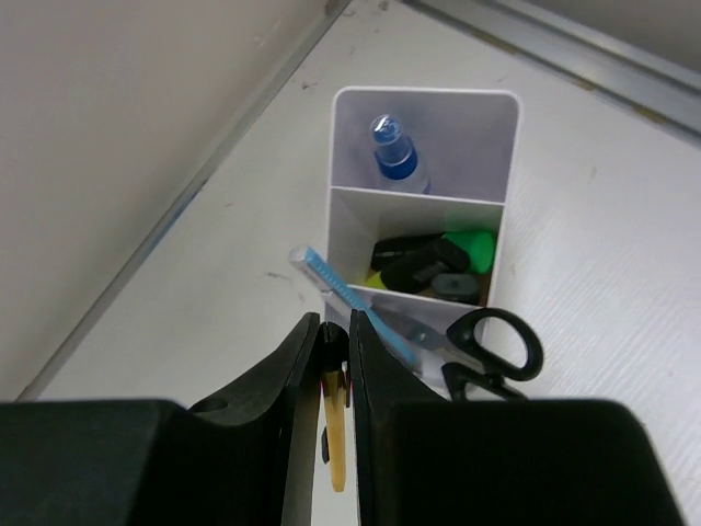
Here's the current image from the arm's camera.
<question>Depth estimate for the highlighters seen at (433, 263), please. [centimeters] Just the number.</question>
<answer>23.5</answer>
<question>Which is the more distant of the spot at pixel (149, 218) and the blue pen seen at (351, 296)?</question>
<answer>spot at pixel (149, 218)</answer>
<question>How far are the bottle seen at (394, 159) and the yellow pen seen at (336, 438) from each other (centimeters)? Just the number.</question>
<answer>14.2</answer>
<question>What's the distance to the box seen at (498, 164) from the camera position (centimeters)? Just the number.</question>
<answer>23.5</answer>
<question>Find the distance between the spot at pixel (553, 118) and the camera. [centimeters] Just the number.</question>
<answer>32.9</answer>
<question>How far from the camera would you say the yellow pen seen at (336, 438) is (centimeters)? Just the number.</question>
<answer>16.4</answer>
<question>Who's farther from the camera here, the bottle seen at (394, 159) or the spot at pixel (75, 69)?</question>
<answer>spot at pixel (75, 69)</answer>
